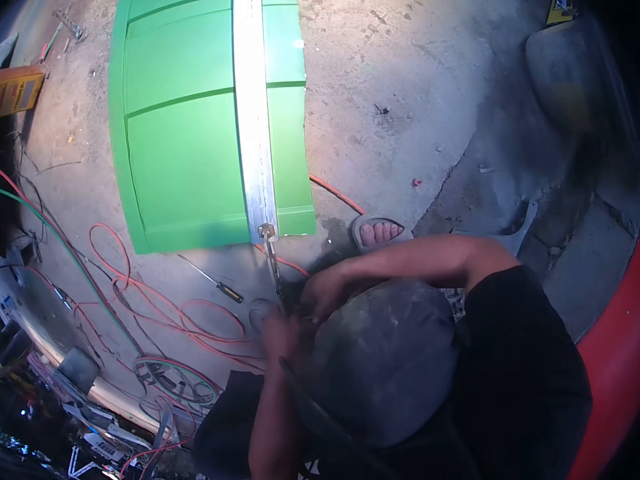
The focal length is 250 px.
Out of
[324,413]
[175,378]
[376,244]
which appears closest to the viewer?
[324,413]

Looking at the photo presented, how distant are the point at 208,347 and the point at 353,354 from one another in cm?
74.8

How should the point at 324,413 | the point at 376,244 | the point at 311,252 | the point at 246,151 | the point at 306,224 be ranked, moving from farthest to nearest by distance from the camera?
1. the point at 311,252
2. the point at 376,244
3. the point at 306,224
4. the point at 246,151
5. the point at 324,413

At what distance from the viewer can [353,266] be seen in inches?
15.68

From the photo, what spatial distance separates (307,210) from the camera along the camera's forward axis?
43.7cm

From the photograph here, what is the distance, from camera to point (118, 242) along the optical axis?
55.4cm

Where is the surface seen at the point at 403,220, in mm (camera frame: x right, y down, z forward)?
(181, -43, 506)

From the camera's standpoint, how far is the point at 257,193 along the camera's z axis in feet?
1.272

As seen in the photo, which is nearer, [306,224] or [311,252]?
[306,224]

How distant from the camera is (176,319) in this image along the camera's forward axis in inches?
26.24

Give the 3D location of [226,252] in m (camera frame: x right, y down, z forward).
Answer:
(-0.223, 0.029, 0.553)

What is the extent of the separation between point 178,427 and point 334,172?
6.986 ft

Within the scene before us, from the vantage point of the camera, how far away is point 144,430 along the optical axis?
5.376 ft

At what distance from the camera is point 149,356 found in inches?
31.22

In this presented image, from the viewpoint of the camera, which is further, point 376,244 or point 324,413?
point 376,244

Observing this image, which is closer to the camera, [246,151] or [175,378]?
[246,151]

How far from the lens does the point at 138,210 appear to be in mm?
361

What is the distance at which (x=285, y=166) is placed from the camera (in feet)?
1.329

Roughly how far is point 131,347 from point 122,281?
0.451 metres

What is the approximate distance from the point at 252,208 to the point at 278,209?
0.164ft

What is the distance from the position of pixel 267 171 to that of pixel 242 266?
27.8 cm

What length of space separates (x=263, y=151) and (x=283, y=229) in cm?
15.1

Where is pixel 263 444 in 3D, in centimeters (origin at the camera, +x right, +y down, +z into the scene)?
(-8.0, 31.8, 27.4)
